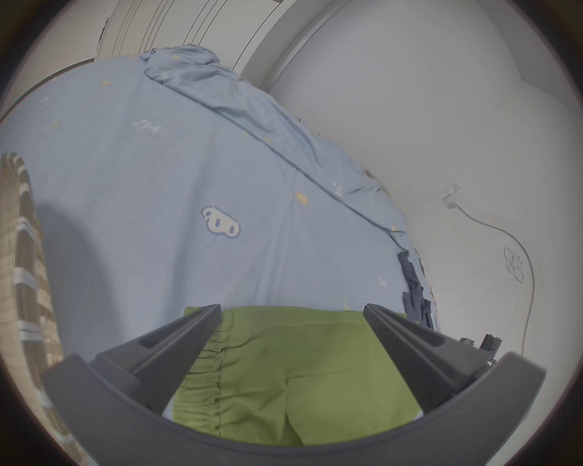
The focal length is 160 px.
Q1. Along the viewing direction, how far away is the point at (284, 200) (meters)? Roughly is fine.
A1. 0.29 m

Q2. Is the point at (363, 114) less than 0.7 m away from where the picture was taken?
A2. nope

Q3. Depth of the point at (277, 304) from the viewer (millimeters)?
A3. 177 mm

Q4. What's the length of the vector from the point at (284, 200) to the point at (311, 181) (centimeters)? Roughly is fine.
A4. 16 cm

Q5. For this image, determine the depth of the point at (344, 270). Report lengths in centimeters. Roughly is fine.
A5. 30 cm

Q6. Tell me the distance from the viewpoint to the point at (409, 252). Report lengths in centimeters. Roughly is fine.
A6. 68 cm

